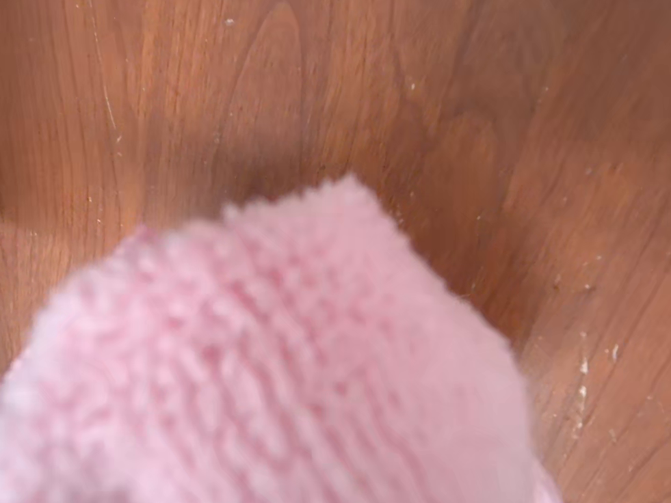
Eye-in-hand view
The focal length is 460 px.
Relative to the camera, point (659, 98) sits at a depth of 5 in.
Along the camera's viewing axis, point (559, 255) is 5 in out.
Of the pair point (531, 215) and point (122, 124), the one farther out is point (122, 124).
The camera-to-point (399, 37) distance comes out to 5 in.
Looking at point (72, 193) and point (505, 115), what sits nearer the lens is point (505, 115).
